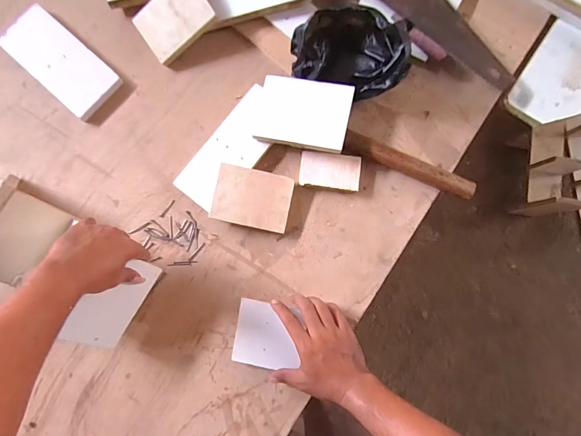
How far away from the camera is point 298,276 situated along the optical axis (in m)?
0.579

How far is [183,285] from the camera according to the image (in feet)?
1.841

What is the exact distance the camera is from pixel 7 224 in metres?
0.471

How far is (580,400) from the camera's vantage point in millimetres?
1256

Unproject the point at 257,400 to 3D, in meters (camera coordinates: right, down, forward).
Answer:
(-0.055, 0.291, 0.550)

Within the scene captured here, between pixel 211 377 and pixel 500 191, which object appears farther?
pixel 500 191

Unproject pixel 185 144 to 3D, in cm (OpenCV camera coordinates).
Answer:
(-18.5, -12.8, 58.9)

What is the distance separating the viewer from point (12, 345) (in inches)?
10.96

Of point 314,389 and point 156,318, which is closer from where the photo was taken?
point 314,389

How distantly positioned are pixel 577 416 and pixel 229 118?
1.481 meters

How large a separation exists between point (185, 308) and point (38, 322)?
26.8 cm

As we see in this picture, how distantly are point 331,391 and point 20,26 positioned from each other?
30.64 inches

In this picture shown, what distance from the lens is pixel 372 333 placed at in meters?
1.225

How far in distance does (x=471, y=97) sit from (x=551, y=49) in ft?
0.503

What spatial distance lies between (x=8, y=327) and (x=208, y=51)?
517 mm

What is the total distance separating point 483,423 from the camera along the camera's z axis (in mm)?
1254

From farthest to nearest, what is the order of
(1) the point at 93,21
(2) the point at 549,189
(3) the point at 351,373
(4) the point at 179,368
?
(2) the point at 549,189, (1) the point at 93,21, (4) the point at 179,368, (3) the point at 351,373

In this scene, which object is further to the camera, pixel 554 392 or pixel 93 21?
pixel 554 392

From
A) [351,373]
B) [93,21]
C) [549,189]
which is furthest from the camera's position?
[549,189]

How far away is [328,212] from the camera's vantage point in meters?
0.593

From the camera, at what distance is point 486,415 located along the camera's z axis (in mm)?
1258

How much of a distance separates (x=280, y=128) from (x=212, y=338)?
363 millimetres

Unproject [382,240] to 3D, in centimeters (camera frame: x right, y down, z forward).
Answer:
(14.8, 3.7, 59.0)
